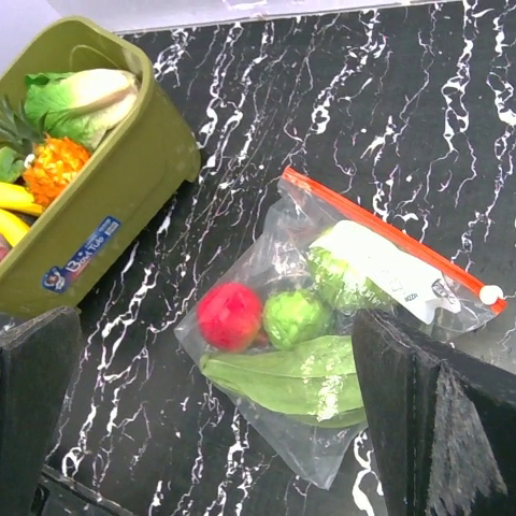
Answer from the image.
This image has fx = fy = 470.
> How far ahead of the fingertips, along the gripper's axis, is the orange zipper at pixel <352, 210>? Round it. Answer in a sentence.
To be level with the orange zipper at pixel <352, 210>, the gripper must still advance 27 centimetres.
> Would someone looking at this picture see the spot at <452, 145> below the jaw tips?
No.
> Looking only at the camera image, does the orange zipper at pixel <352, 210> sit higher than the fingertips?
Yes.
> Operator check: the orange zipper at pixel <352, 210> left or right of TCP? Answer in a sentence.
For alignment with the orange zipper at pixel <352, 210>, the direction of travel is right.
